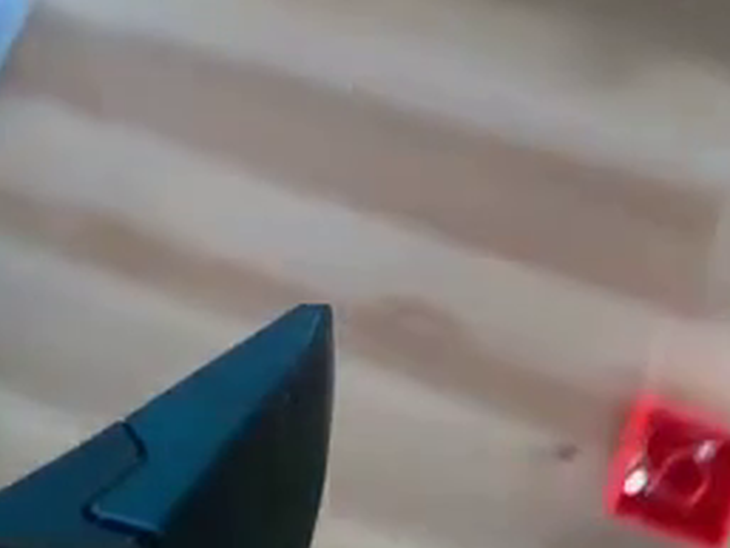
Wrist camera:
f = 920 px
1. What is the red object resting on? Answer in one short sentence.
The red object is on a light surface with brownish, wood-like stripes.
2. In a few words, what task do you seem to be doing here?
Possibly picking up a small red block
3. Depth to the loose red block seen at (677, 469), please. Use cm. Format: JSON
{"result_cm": 25.1}
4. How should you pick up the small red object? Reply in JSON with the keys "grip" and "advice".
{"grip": "pinch opposite outer sides", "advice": "Line the jaws up with its straight sides, close gently and lift straight up."}
